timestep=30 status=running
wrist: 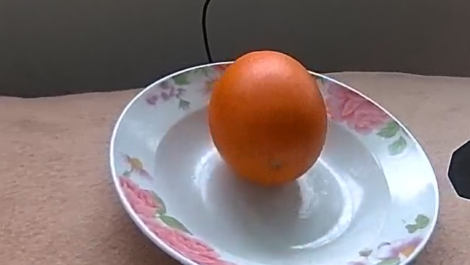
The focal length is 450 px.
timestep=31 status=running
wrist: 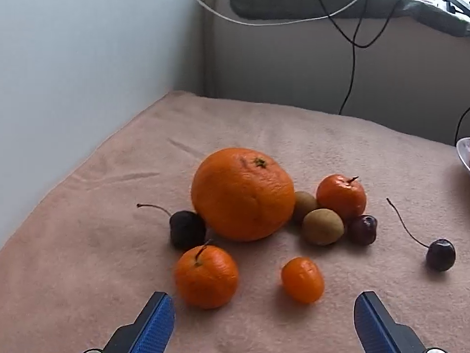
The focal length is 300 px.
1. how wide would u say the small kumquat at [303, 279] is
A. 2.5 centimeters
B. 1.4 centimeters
A
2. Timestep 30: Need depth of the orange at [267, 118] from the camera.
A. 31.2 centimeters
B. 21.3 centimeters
B
